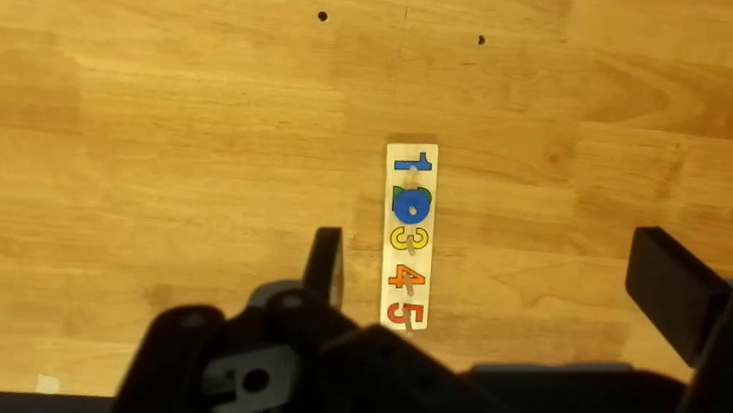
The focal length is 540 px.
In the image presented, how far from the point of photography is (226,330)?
0.11m

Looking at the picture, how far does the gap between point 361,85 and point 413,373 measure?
19.04 inches

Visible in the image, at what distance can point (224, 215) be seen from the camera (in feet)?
1.91

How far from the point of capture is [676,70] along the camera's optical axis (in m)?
0.55

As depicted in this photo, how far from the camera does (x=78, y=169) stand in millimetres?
562

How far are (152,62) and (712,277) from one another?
20.71 inches

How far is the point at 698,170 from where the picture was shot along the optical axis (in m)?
0.58

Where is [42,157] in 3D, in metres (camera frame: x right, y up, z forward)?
(-0.326, 0.050, 0.557)

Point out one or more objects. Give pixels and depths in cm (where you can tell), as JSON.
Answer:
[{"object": "blue ring", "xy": [404, 204]}, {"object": "wooden board", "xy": [424, 258], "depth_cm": 60.0}]

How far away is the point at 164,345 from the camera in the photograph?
0.330 ft

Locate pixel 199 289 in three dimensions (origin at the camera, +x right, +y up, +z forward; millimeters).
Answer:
(-183, -91, 605)

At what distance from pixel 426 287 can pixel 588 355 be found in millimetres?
227

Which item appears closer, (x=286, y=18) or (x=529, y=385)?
(x=529, y=385)

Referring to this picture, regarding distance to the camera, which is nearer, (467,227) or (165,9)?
(165,9)

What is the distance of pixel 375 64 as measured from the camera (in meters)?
0.54

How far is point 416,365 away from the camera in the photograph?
0.09 meters

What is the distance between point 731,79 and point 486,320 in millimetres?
377
